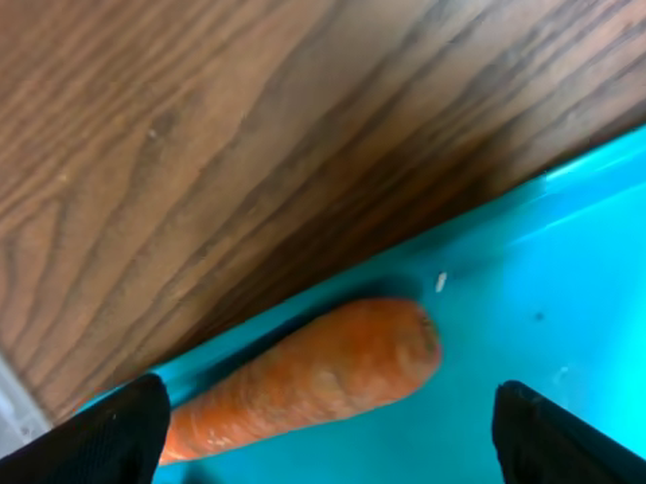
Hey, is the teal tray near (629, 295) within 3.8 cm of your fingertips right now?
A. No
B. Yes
A. No

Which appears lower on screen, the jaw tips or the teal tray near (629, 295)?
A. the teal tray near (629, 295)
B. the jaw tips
B. the jaw tips

